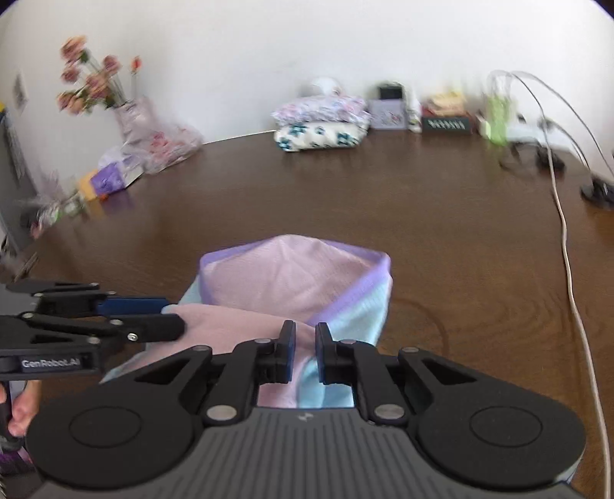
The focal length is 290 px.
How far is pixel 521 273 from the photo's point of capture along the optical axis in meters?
0.190

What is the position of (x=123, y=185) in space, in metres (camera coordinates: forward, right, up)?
(0.651, -0.506, 0.204)

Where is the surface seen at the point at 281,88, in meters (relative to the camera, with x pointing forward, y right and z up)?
(0.655, -0.069, 0.451)

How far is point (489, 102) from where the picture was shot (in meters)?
0.401

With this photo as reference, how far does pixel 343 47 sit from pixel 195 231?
1.795 ft

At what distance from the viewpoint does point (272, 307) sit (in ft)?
0.701

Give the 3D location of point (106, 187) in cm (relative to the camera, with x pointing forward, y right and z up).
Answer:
(65.0, -57.1, 20.5)

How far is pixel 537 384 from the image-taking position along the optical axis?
0.120m

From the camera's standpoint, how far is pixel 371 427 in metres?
0.051

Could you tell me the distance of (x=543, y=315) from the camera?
15.5 centimetres

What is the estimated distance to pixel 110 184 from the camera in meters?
0.645

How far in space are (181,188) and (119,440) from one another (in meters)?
0.555

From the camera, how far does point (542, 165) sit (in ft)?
1.097

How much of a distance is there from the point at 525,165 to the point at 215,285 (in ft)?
1.572

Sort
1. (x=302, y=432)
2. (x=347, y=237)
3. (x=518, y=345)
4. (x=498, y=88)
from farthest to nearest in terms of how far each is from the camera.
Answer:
(x=498, y=88) → (x=347, y=237) → (x=518, y=345) → (x=302, y=432)

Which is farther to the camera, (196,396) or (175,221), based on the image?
(175,221)

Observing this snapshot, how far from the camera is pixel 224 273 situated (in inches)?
10.18

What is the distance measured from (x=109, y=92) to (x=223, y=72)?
0.429 m

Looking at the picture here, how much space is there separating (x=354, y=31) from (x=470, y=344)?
2.203 feet

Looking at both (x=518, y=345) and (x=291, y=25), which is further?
(x=291, y=25)

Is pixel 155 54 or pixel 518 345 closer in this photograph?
pixel 518 345

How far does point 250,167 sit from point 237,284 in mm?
340

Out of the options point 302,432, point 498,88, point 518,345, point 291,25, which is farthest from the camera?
point 291,25
